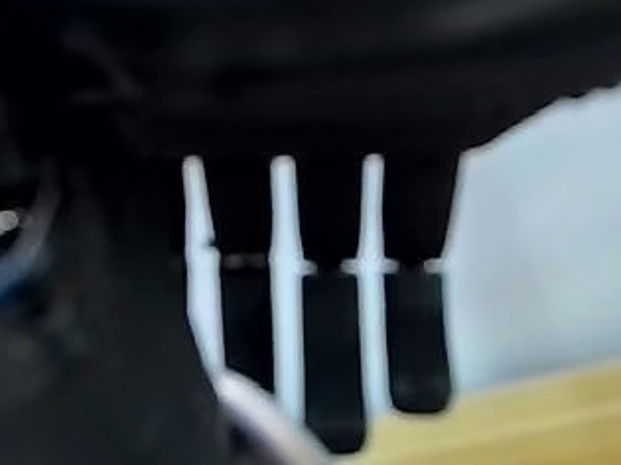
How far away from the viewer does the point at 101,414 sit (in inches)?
2.23

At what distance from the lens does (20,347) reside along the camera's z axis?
0.05 meters

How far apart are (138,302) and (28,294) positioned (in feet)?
0.04

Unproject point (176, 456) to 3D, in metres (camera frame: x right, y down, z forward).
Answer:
(-0.015, 0.024, 0.064)

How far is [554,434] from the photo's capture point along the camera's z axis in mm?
260

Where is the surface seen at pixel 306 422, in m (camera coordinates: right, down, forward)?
(-0.001, 0.040, 0.122)

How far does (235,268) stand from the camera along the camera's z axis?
13.7 cm

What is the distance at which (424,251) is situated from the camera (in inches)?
5.19

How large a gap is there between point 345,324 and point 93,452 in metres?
0.08

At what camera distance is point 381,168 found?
4.79 inches

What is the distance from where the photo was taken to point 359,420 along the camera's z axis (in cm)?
12.6

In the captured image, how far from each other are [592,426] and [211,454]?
0.781 feet

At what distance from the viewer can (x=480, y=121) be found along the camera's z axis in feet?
0.22

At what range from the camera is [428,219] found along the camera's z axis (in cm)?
12.8

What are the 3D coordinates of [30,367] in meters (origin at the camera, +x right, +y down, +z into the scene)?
(-0.025, 0.012, 0.052)

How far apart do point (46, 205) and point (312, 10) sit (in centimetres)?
2.8
